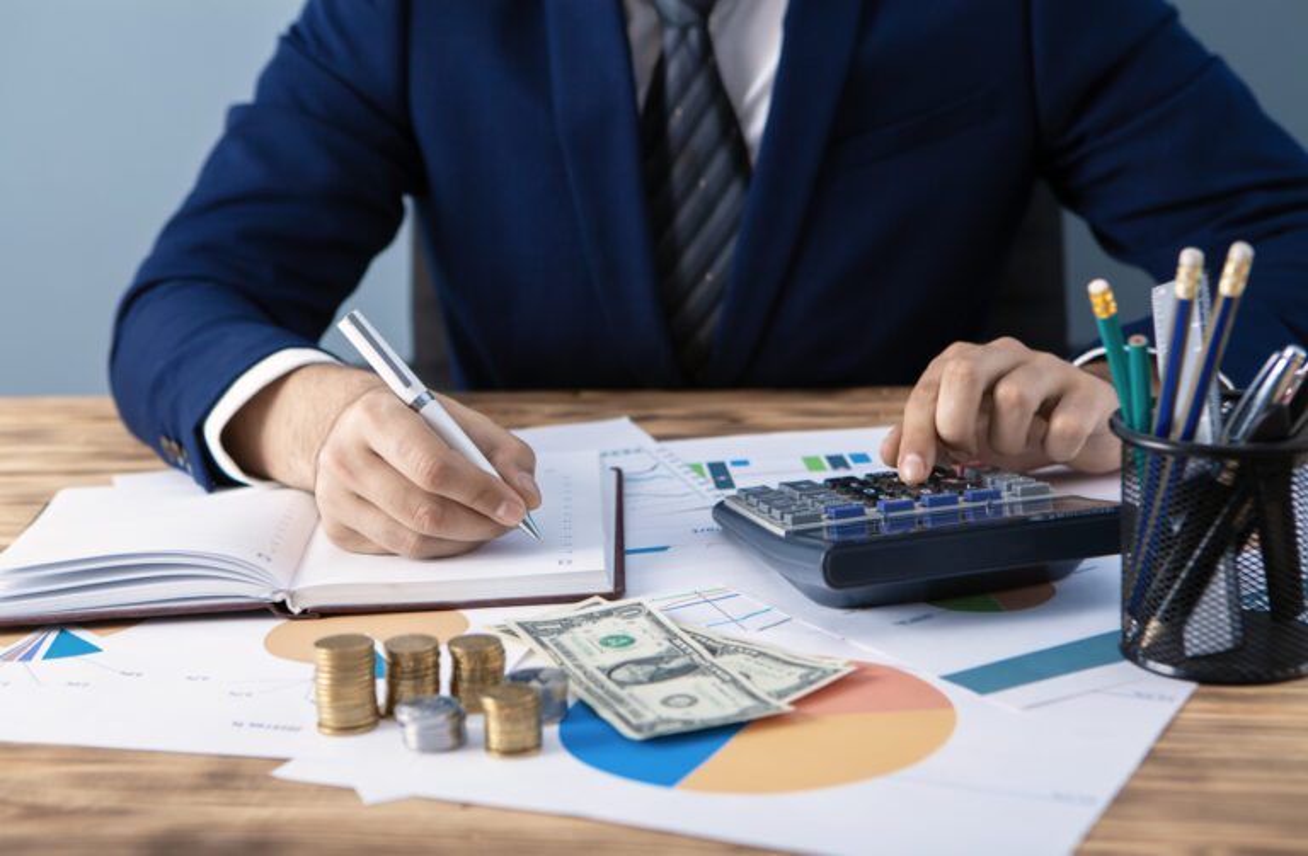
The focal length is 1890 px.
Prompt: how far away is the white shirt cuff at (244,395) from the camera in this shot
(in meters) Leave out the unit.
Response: 1.113

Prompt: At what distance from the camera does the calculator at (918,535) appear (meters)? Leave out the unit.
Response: 0.862

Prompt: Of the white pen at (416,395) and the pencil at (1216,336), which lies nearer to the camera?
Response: pencil

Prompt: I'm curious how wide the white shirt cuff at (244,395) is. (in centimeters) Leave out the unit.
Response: 8.1

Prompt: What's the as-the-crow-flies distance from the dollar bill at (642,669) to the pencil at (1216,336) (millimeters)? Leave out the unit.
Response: 275

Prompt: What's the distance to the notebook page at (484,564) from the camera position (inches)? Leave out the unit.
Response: 37.0

